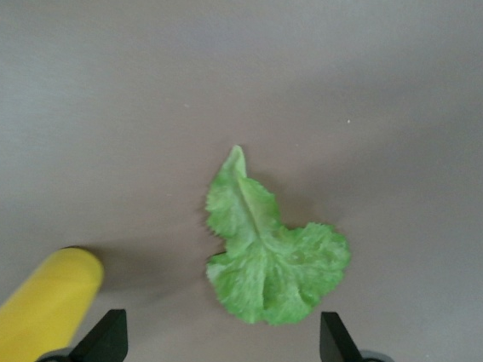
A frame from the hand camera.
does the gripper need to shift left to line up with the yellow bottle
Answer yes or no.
yes
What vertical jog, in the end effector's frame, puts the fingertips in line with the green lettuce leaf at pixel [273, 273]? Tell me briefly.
Move 2 centimetres down.
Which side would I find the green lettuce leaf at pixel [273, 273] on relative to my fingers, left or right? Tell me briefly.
Confirmed: right.
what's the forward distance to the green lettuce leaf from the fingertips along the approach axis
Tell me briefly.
Approximately 13 centimetres.
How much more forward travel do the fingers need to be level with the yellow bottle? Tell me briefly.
Around 2 centimetres forward.
